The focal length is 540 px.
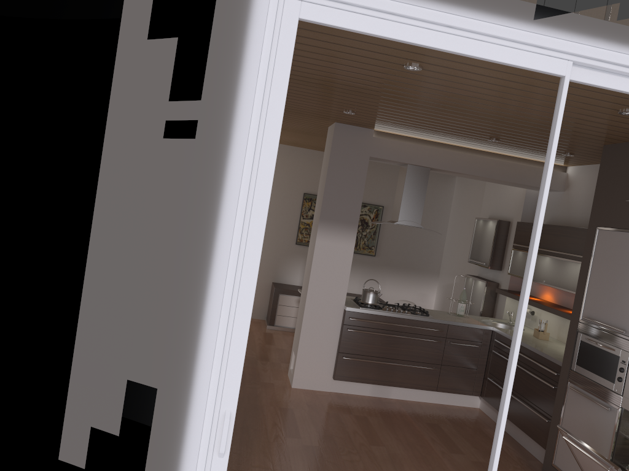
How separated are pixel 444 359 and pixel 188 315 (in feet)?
14.0

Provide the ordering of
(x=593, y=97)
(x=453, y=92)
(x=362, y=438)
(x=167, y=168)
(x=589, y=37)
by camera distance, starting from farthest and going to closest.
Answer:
(x=362, y=438), (x=453, y=92), (x=593, y=97), (x=589, y=37), (x=167, y=168)

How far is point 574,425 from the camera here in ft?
13.7

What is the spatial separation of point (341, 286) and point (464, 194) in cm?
360

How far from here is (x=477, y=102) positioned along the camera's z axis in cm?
360

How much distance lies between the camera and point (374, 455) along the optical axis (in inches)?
168

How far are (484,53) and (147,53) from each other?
3.92ft

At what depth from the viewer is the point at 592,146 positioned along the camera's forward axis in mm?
4459

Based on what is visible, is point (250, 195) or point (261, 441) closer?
point (250, 195)

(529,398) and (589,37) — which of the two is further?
(529,398)

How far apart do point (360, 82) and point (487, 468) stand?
317cm

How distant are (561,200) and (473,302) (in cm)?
166

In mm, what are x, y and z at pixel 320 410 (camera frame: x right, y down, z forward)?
(59, 1616, 5019)

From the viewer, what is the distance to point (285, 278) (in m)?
8.39

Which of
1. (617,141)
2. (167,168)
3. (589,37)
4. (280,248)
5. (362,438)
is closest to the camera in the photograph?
(167,168)

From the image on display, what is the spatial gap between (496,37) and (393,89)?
166cm

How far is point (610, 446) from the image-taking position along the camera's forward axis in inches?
149

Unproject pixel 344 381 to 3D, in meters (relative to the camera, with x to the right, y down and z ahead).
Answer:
(0.31, 1.50, 5.59)

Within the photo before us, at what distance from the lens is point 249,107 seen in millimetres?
1863

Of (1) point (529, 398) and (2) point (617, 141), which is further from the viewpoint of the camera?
(1) point (529, 398)

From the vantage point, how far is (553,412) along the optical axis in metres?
4.45

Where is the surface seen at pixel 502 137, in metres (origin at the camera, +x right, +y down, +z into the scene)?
(1.62, -0.85, 4.71)

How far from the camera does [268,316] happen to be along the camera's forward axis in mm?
8139
